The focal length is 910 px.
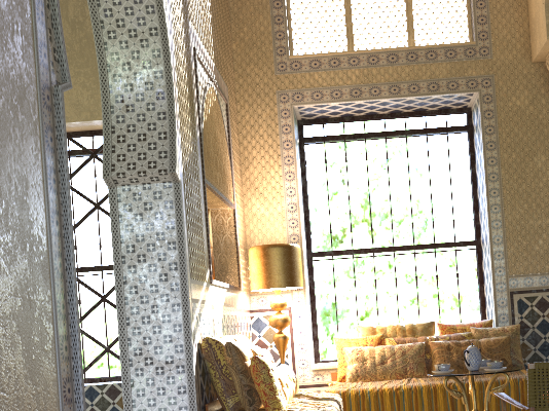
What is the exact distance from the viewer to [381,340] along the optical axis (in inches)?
515

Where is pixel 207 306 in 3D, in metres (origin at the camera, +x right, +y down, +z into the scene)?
(-0.73, 1.10, 9.93)

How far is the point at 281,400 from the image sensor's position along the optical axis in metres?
9.16

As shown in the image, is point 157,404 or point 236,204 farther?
point 236,204

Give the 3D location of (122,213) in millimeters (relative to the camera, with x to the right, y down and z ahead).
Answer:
(-1448, 86, 8953)

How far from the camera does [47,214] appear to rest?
514cm

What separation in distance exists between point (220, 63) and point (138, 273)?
4743mm

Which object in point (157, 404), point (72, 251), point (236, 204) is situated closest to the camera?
point (72, 251)

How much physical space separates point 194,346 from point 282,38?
656 cm

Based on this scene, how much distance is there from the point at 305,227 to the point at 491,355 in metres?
3.81

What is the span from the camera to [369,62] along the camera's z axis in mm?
14030

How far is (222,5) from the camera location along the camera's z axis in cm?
1356

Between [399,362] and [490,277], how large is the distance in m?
2.11

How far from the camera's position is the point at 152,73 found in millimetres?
9062

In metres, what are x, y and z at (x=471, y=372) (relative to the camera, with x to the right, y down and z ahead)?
(2.20, 1.86, 9.94)

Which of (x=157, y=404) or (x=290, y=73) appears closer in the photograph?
(x=157, y=404)

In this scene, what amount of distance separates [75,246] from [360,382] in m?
5.20

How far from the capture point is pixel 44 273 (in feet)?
16.4

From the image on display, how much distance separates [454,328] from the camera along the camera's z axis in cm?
1322

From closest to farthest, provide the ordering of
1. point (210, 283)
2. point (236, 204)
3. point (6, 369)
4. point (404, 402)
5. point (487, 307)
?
point (6, 369)
point (210, 283)
point (404, 402)
point (236, 204)
point (487, 307)

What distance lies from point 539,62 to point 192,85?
19.8 feet

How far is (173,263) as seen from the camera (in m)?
8.84

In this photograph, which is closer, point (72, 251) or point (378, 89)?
point (72, 251)
